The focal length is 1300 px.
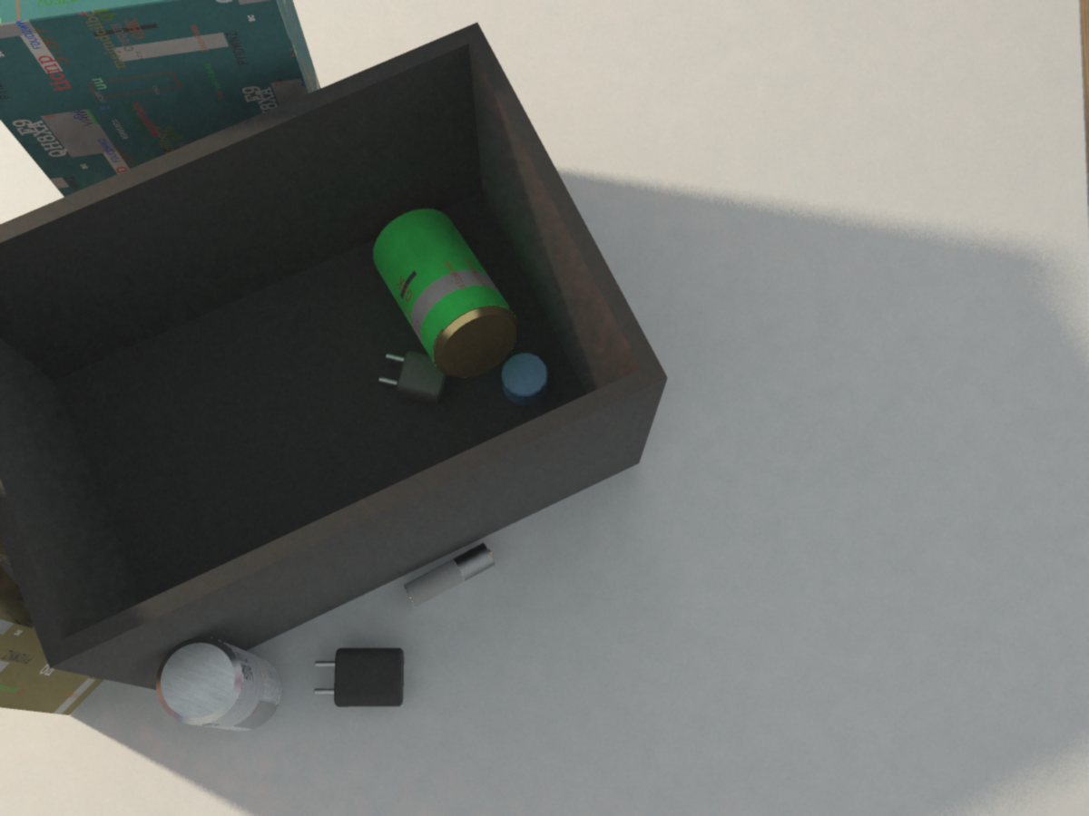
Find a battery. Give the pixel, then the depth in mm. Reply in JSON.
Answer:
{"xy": [449, 574], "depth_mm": 926}

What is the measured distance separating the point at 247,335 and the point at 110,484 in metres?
0.15

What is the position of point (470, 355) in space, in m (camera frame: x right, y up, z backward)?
(-0.052, 0.037, -0.912)

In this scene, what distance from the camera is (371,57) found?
1.06 metres

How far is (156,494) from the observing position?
956 mm

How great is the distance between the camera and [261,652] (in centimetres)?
92.9

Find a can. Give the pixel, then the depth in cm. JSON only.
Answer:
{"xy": [445, 293], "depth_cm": 89.9}

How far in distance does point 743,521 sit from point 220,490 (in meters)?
0.39

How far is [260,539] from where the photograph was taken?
3.109 ft

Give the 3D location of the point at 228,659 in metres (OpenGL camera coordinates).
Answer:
(-0.194, -0.154, -0.796)

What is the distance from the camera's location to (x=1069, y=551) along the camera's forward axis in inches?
37.46

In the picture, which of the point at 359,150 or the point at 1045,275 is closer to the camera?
the point at 359,150

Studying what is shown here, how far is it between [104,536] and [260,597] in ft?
0.60

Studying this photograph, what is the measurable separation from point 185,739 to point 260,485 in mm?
187

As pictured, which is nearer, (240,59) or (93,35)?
(93,35)

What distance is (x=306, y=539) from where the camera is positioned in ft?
2.39

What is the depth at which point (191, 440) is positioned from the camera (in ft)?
3.17

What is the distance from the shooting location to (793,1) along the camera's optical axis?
3.521ft

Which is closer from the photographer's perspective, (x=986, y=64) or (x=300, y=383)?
(x=300, y=383)
